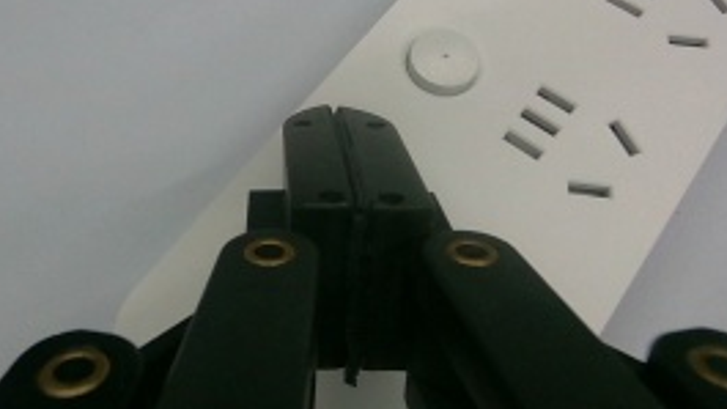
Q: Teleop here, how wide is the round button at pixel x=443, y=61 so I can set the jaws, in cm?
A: 1.5 cm.
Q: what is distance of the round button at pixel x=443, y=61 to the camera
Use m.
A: 0.125 m.
